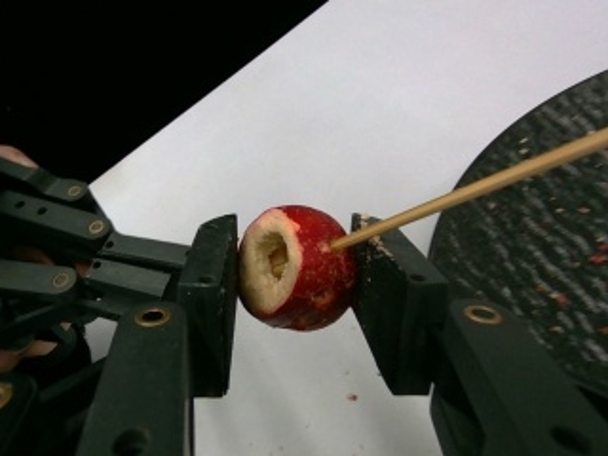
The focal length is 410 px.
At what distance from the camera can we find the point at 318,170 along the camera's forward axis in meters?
0.271

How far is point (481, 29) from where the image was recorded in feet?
0.937

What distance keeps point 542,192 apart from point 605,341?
0.061 meters

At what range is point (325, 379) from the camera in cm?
17.9

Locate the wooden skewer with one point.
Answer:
(521,170)

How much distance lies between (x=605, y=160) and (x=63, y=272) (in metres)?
0.207

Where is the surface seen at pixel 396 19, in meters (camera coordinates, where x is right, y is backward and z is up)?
(0.076, -0.349, 0.173)

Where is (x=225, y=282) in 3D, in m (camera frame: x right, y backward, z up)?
(-0.016, -0.081, -0.011)

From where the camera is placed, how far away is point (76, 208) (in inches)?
6.34

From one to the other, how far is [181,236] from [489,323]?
0.256 meters

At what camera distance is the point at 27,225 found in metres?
0.154

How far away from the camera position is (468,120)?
23.7 cm

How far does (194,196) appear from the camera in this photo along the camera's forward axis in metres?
0.322

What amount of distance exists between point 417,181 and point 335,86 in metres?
0.137

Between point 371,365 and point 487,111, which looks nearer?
point 371,365

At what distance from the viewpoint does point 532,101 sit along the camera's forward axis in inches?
8.83

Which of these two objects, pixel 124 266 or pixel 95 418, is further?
pixel 124 266

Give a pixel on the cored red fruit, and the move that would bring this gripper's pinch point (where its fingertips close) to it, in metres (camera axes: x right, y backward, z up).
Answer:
[297, 268], offset (0.000, 0.025, -0.002)

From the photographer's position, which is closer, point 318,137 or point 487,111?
point 487,111
